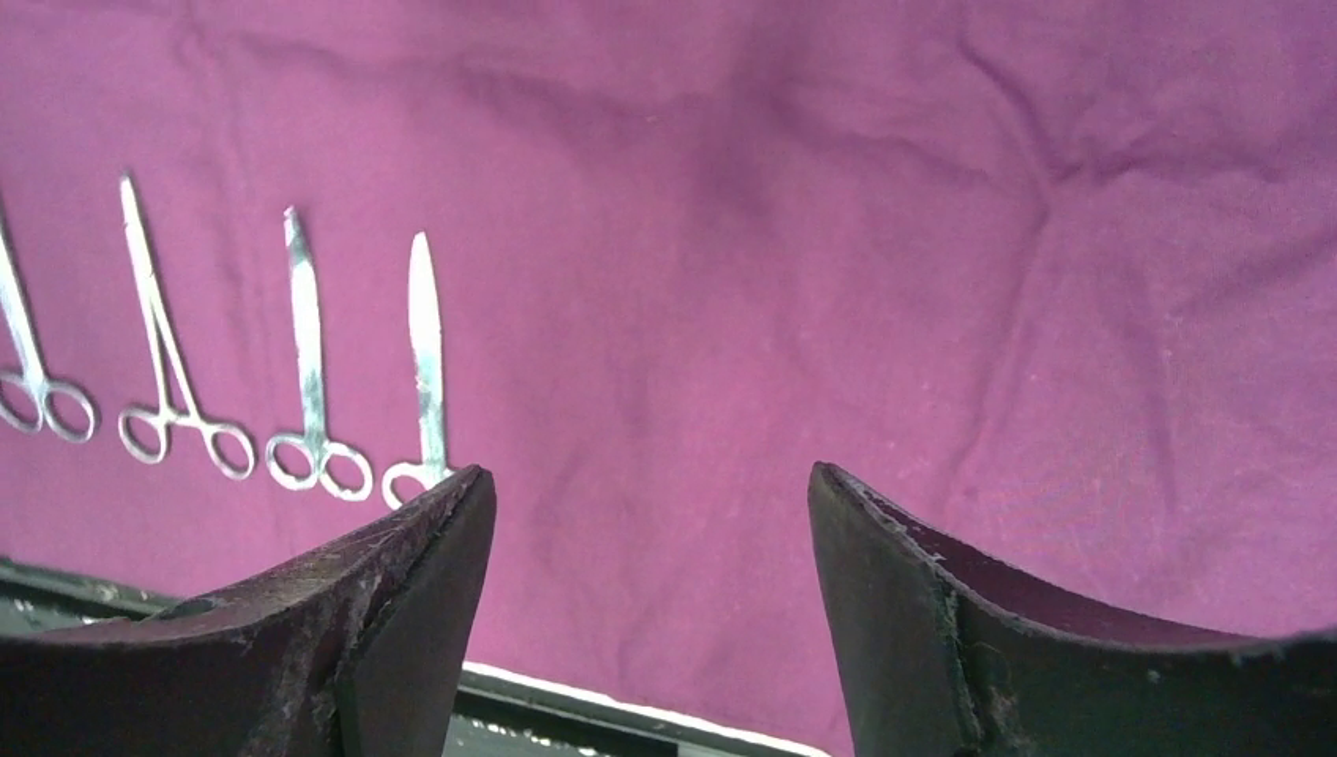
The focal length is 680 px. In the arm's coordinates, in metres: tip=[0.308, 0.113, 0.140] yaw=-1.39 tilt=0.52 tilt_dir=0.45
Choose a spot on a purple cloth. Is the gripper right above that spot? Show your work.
Purple cloth: pixel (916, 237)
Going straight down, the gripper lands at: (702, 324)
Error right in the image ≈ 0.073 m
Error up in the image ≈ 0.037 m
Image right, in the arm's axes = (cos(yaw), sin(yaw)) = (cos(-1.39), sin(-1.39)) = (0.180, -0.984)
Image up, in the arm's axes = (-sin(yaw), cos(yaw)) = (0.984, 0.180)
Move = error right × image right + error up × image up = 0.073 × (0.180, -0.984) + 0.037 × (0.984, 0.180) = (0.050, -0.065) m
Target = tip + move = (0.308, 0.113) + (0.050, -0.065) = (0.358, 0.048) m
Distance to move = √(0.050² + (-0.065)²) = 0.082 m
Lined up (within 0.02 m)? 0.082 ≥ 0.02, so no
